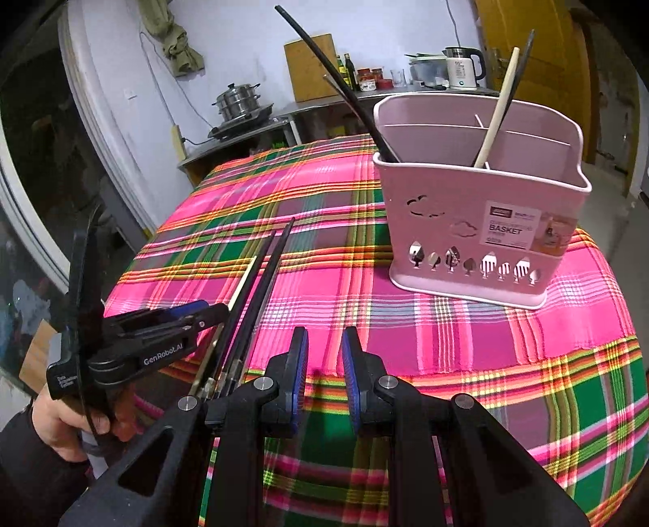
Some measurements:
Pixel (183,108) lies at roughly 117.5 cm from the camera.
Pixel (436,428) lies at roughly 6.3 cm from the camera.
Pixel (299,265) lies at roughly 25.5 cm from the camera.
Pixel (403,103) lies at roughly 16.6 cm from the camera.
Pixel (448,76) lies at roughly 89.2 cm from the camera.
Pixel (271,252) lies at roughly 28.3 cm from the camera.
